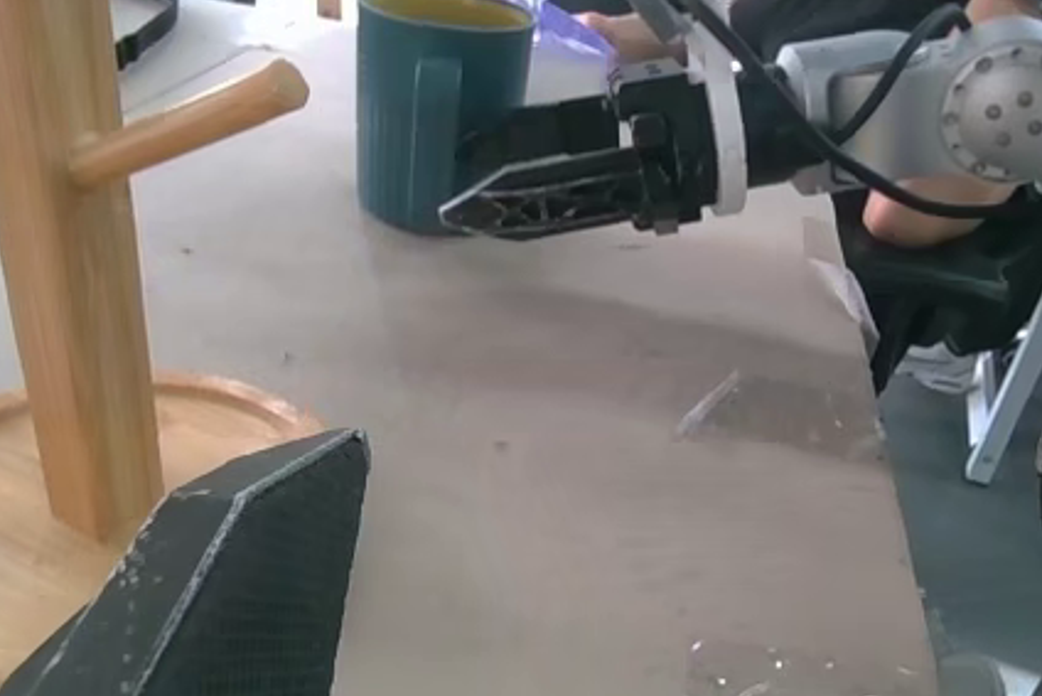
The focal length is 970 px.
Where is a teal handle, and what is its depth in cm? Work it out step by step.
Pixel: (436, 109)
Edge pixels: (430, 225), (439, 61)
Size in the image = √((439 − 430)² + (225 − 61)²) = 164 px
Physical size ≈ 7.2 cm
Distance from the camera = focal length × physical size / size in the image = 970 × 7.2 / 164 = 42.6 cm
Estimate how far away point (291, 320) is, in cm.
36.1
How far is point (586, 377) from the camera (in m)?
0.358
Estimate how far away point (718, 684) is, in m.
0.244
